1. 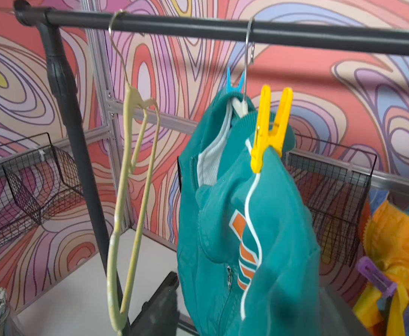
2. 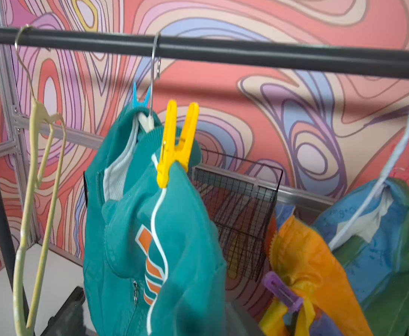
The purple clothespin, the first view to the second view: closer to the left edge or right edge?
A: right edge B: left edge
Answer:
B: left edge
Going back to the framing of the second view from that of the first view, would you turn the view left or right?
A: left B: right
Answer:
B: right
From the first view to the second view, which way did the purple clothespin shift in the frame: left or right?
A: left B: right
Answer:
A: left
